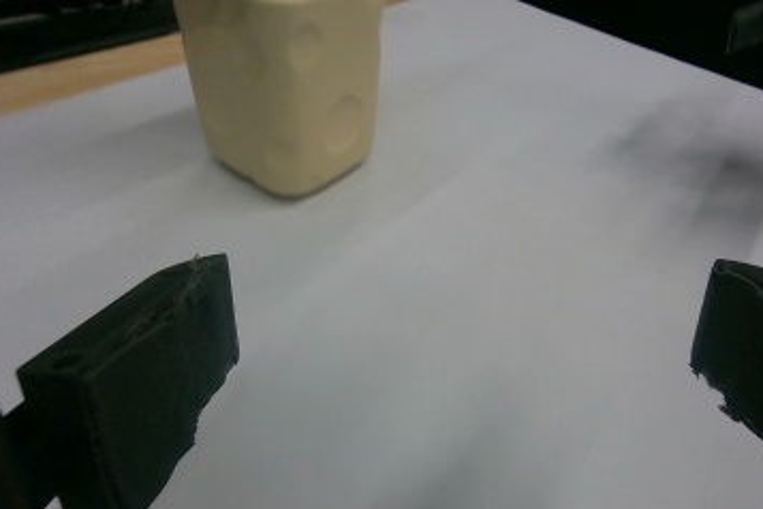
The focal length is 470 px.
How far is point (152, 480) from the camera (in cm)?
6.3
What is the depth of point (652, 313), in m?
0.245
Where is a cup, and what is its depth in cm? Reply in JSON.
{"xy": [285, 90], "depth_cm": 21.4}
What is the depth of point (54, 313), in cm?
19.8
